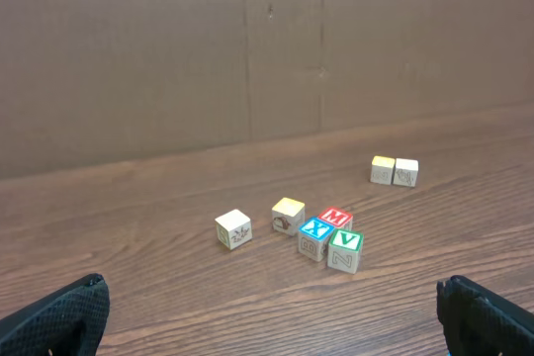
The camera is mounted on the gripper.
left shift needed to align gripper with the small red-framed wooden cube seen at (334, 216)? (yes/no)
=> No
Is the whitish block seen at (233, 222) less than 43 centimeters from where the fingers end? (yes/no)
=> Yes
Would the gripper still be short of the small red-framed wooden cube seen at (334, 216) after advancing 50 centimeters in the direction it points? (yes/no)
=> No
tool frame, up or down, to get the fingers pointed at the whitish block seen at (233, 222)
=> Down
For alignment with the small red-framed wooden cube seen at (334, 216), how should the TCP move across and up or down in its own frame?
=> 7.2 centimeters right and 12.6 centimeters down
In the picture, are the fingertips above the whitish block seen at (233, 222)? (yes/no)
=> No
